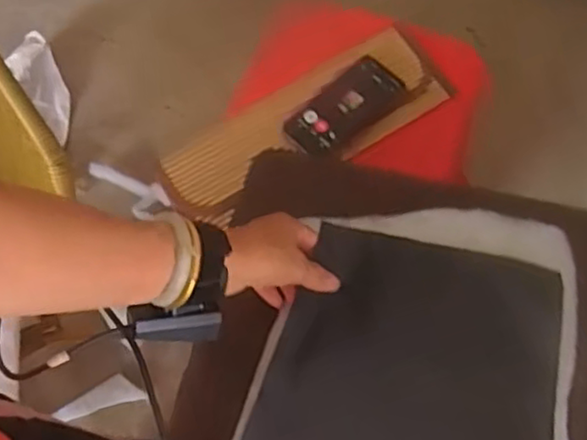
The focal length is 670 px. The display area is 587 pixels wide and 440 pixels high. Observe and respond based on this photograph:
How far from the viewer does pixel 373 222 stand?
23.71 inches

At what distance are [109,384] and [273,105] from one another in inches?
25.78

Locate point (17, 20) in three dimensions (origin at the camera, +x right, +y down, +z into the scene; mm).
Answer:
(-638, -461, 1538)

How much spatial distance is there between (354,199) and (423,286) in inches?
4.78

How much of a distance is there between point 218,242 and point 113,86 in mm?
1090

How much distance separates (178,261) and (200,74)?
1081 mm

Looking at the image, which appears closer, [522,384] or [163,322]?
[163,322]

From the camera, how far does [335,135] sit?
0.848 meters

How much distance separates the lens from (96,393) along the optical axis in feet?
4.031

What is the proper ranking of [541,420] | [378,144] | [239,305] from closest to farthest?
[541,420] < [239,305] < [378,144]

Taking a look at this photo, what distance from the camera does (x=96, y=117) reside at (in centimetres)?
144.5

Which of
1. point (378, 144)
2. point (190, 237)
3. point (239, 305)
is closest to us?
point (190, 237)

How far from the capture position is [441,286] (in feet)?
1.910

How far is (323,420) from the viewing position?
22.20 inches

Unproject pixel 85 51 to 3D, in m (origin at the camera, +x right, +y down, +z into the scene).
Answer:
(-0.461, -0.375, 1.480)

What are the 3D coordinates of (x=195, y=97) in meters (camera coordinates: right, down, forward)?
(-0.213, -0.265, 1.446)

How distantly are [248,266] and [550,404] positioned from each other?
270 millimetres

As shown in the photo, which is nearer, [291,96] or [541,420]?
[541,420]

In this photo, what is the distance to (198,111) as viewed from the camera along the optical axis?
144.0 centimetres

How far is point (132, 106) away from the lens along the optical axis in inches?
57.04

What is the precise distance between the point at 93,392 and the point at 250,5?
0.909 metres

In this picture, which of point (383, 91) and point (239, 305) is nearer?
point (239, 305)

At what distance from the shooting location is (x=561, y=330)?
554 millimetres
